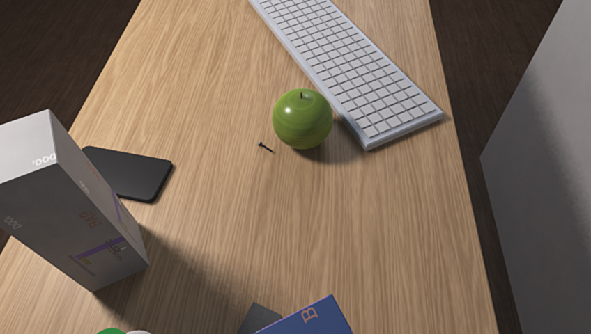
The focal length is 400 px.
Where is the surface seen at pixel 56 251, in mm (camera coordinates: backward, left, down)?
(-370, 223, 79)

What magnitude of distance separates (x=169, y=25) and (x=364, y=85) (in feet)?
1.315

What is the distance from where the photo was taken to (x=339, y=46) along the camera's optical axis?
658 mm

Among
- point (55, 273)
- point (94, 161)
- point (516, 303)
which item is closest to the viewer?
point (55, 273)

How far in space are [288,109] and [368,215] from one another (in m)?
0.166

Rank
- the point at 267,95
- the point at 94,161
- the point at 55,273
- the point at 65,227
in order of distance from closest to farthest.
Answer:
the point at 65,227 < the point at 55,273 < the point at 94,161 < the point at 267,95

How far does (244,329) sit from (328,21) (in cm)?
53.9

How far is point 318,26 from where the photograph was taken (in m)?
0.694

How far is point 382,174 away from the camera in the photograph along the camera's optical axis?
0.523m

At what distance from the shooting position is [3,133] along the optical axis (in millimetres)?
321

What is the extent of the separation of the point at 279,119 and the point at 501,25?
1.696 meters

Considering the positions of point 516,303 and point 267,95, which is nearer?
point 267,95

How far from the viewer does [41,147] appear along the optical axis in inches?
12.17

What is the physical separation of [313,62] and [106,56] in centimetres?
149.4

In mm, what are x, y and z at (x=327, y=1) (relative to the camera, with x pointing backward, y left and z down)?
(-746, -60, -314)

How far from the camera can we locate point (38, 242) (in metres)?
0.351

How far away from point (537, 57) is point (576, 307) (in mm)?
595

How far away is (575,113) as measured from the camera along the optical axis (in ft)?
2.733

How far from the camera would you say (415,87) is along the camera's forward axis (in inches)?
23.49

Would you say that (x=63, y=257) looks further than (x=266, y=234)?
No

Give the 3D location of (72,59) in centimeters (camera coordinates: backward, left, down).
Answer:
(-179.6, 101.1, -48.9)

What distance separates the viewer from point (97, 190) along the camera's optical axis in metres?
0.376
